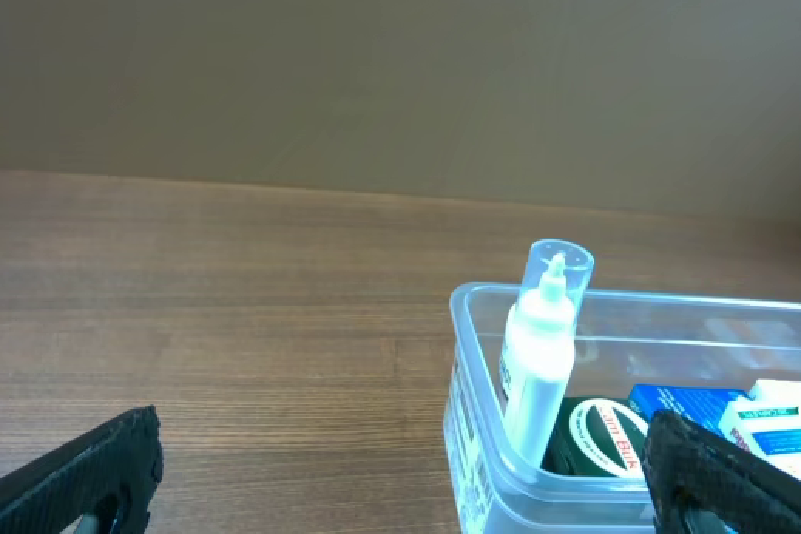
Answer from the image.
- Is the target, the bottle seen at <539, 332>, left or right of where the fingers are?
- Right, as far as I can tell.
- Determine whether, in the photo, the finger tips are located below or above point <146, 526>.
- In the photo, the finger tips are above point <146, 526>.
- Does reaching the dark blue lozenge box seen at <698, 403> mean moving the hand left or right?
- Right!
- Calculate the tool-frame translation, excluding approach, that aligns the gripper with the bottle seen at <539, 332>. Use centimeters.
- In the end effector's frame, pointing the fingers straight at the bottle seen at <539, 332> calls for a shift of 6 centimeters to the right and 6 centimeters down.
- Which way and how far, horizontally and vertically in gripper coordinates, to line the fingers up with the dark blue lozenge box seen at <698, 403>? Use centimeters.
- It's 19 centimeters to the right and 15 centimeters down in the gripper's frame.
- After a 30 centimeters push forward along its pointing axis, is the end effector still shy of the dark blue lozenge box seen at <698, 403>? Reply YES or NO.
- NO
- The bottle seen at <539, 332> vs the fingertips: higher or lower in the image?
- The bottle seen at <539, 332> is higher in the image.
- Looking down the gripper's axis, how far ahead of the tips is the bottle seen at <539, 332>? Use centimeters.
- I'd say 12 centimeters.
